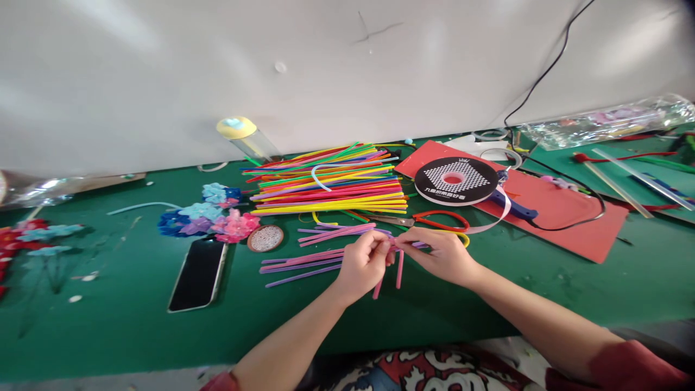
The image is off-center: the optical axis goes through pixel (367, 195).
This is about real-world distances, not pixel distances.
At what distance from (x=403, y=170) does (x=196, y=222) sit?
455 mm

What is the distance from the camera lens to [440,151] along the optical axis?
42.0 cm

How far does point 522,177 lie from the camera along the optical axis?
0.362 meters

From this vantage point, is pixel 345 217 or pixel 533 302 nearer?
pixel 533 302

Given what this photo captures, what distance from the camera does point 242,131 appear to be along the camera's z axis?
13.31 inches

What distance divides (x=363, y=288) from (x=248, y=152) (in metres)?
0.478

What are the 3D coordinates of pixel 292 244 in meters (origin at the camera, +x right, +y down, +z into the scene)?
(-0.149, 0.128, 0.337)

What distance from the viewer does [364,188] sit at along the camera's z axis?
374 mm

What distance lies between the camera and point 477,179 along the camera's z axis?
1.078ft

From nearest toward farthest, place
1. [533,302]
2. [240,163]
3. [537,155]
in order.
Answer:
1. [533,302]
2. [537,155]
3. [240,163]

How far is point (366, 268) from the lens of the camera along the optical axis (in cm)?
20.4

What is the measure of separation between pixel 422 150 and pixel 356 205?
254 mm

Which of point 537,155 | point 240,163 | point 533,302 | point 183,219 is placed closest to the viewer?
point 533,302

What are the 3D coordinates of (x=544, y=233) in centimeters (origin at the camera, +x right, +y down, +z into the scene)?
(31.4, 9.0, 30.0)

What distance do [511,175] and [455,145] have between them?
154 mm

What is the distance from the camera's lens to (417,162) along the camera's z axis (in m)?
0.409

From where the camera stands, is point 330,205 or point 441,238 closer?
point 441,238

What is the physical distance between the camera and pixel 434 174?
361 mm

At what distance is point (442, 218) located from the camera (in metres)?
0.333

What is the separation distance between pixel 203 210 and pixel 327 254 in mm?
281

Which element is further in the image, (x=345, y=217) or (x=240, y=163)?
(x=240, y=163)

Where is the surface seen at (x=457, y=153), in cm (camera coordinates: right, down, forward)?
(21.8, -13.3, 41.0)

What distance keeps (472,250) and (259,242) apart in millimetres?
406
